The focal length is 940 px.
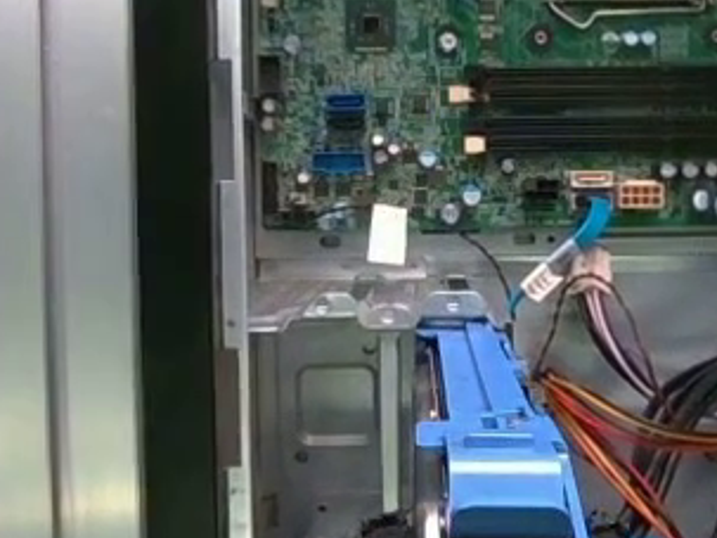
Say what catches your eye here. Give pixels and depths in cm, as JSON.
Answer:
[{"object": "blue rail", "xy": [505, 494], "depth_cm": 13.3}]

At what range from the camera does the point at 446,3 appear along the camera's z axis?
39.0 cm

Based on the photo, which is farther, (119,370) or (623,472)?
(119,370)

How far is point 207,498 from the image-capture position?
250 millimetres

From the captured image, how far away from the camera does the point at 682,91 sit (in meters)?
0.381

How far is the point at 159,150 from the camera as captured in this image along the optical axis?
0.244 meters

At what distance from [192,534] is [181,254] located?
7.3 centimetres

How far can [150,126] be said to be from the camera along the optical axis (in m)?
0.244

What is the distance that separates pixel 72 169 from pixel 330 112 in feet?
0.397

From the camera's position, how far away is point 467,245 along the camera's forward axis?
40.2cm

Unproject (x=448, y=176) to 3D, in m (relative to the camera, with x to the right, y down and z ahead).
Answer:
(0.038, -0.039, 0.395)

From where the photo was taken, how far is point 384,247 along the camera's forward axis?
13.54 inches

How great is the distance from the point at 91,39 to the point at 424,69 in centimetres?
15.0

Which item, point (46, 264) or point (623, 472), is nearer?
point (623, 472)

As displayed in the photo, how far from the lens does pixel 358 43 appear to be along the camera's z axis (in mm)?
394

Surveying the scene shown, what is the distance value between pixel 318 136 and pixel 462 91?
65 millimetres

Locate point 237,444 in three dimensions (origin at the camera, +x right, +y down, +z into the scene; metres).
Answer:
(-0.032, 0.046, 0.256)

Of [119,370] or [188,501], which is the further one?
[119,370]
